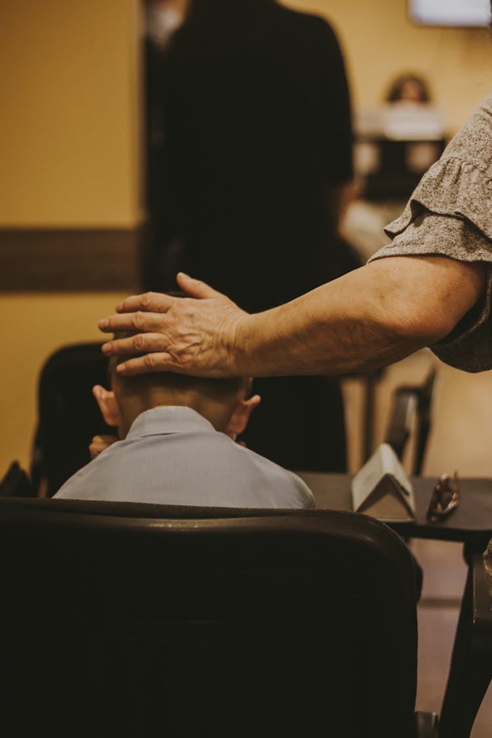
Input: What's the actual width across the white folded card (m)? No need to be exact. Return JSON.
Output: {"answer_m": 0.1}
